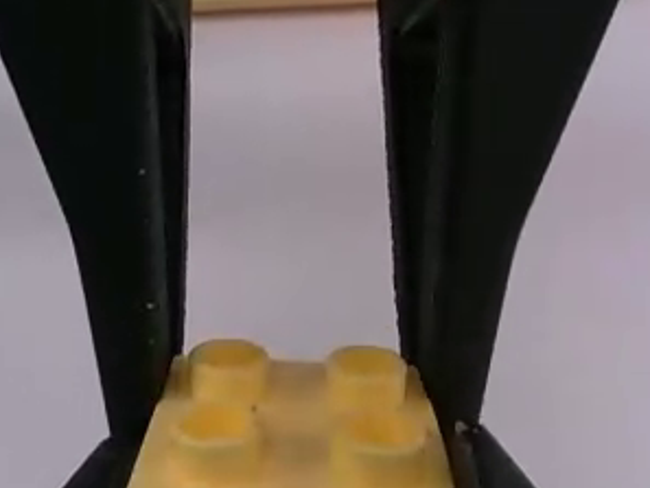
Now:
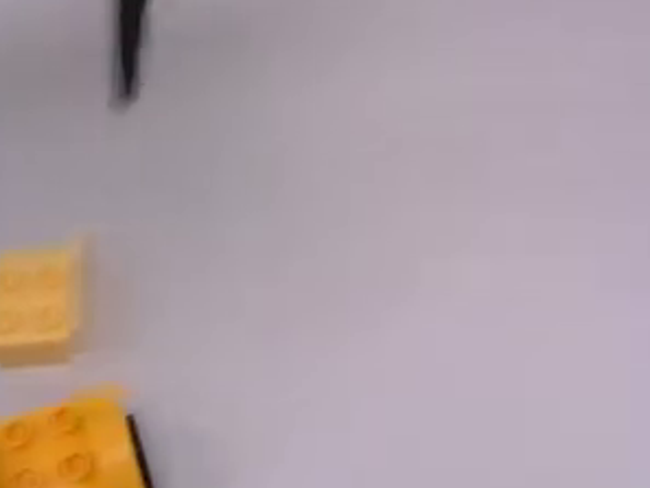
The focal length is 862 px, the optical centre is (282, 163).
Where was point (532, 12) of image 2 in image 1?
out of view
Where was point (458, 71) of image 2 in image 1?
out of view
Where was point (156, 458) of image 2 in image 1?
out of view
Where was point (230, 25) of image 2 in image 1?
hidden
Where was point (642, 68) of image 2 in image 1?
out of view
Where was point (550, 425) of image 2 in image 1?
out of view
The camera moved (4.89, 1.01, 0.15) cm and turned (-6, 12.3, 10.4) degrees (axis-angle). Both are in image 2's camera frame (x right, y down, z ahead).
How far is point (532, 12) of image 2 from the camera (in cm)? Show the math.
In image 1: out of view, so can't triangulate
Depth: about 43.4 cm
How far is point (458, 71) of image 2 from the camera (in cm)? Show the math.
In image 1: out of view, so can't triangulate
Depth: about 40.7 cm
